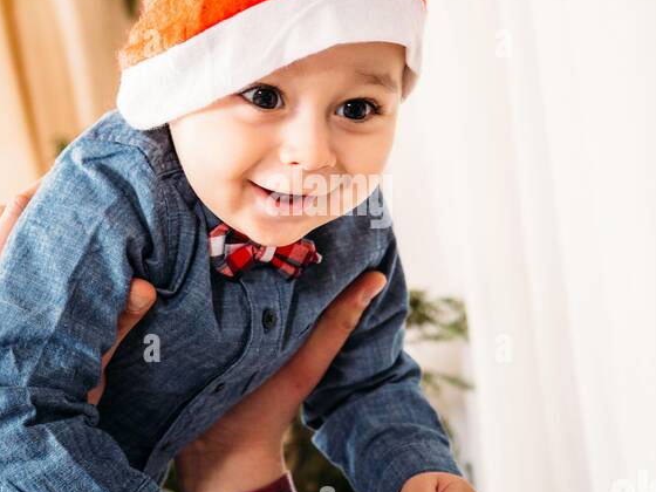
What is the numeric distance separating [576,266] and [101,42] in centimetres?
83

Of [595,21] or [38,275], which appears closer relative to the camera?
[38,275]

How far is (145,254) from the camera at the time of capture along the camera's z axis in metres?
0.77

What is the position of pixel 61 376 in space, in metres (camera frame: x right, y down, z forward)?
(-0.16, 0.08, 0.71)

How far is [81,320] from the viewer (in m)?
0.73

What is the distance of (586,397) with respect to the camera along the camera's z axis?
1236 mm

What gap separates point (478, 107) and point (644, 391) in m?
0.41

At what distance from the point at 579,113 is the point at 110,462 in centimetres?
70

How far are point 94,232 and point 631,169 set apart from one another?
60 centimetres

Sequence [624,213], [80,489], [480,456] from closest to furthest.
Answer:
[80,489] < [624,213] < [480,456]

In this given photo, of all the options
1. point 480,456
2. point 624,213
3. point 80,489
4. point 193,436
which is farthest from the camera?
point 480,456

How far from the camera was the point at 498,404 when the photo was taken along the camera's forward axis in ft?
4.55

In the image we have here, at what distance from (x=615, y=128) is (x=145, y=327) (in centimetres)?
58

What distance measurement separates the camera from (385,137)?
2.55 ft

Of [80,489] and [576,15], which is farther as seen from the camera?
[576,15]

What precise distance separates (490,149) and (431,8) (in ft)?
0.59

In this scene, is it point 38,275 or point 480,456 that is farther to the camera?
point 480,456

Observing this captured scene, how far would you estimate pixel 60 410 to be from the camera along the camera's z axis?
71 centimetres

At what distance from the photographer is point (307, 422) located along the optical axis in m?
0.92

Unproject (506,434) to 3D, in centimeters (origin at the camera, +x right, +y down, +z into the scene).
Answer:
(20, 21, 138)

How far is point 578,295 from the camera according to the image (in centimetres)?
127

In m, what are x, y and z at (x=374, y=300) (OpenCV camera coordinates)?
(0.03, 0.04, 0.87)

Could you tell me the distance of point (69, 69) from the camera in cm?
176
